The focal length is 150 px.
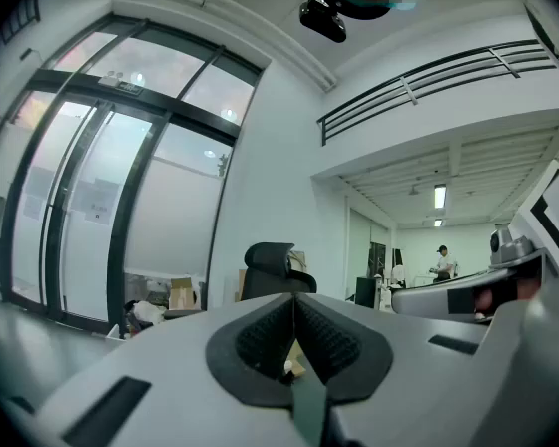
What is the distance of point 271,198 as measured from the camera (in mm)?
1824

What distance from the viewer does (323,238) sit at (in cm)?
232.5

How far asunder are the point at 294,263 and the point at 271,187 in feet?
3.329

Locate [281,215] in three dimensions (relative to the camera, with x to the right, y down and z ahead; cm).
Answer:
(3.0, -10.7, 189.6)

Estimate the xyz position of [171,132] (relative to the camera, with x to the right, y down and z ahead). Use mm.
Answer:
(-1193, -976, 1316)

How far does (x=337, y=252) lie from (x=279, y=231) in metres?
1.309

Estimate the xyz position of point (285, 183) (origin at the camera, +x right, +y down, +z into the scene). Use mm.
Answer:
(82, -539, 1968)

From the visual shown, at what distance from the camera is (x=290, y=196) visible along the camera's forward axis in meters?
2.000

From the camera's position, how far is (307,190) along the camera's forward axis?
7.161 ft

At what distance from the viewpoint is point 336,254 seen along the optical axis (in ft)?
8.248

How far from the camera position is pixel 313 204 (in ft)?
7.356

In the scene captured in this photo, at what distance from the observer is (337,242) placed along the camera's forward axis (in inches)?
100.33

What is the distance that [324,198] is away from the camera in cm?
239.8

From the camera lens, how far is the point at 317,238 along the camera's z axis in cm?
223.9
